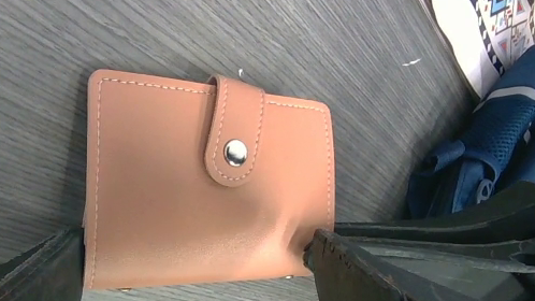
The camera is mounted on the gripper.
**Question:** Along the gripper's forward direction, how far do the fingertips have left to the wallet @ (207, 194)?
**Answer:** Around 1.4 cm forward.

**Question:** Estimate how far the wallet @ (207, 194) sits to the left or right of the gripper tips.
**Answer:** Roughly 0.3 cm to the right for the wallet @ (207, 194).

